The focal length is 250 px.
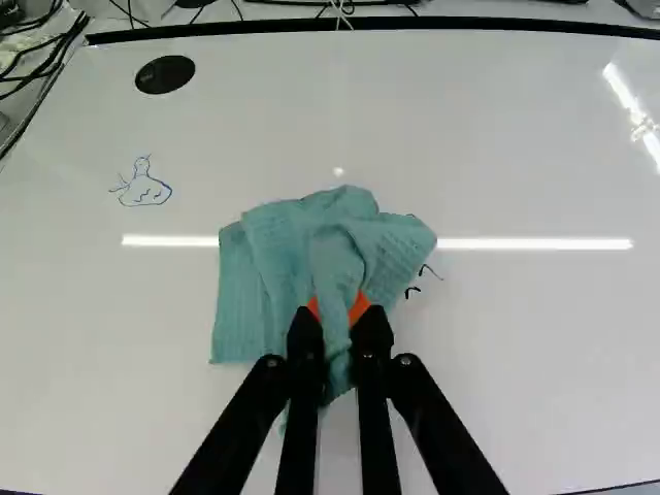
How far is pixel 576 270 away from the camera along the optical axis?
0.243m

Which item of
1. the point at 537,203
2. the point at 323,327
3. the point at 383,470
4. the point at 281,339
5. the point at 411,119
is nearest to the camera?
the point at 383,470

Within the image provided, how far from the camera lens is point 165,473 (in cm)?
18.3

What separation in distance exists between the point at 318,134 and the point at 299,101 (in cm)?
6.7

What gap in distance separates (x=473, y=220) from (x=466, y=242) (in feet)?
0.098

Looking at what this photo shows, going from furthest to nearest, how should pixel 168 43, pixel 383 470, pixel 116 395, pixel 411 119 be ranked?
pixel 168 43 → pixel 411 119 → pixel 116 395 → pixel 383 470

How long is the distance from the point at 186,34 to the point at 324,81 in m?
0.271

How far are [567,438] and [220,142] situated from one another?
46.0 centimetres

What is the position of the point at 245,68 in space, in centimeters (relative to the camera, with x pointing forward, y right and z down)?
(36.2, -13.8, -27.9)

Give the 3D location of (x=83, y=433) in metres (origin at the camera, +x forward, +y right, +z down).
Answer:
(0.193, -0.211, 0.147)

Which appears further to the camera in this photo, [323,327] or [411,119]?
[411,119]

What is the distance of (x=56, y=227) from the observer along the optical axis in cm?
26.9

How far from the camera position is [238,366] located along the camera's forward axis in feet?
0.694

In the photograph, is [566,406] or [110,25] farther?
[110,25]

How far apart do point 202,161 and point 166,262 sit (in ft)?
0.434

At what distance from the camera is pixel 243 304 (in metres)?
0.199

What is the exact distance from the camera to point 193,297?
0.777 ft

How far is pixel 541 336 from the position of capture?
0.722ft

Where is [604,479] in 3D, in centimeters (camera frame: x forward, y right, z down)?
(17.8, 20.8, 17.5)

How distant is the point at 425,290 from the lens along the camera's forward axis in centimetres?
23.8

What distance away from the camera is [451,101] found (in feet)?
1.089

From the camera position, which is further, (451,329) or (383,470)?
(451,329)

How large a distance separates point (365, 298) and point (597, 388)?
229mm
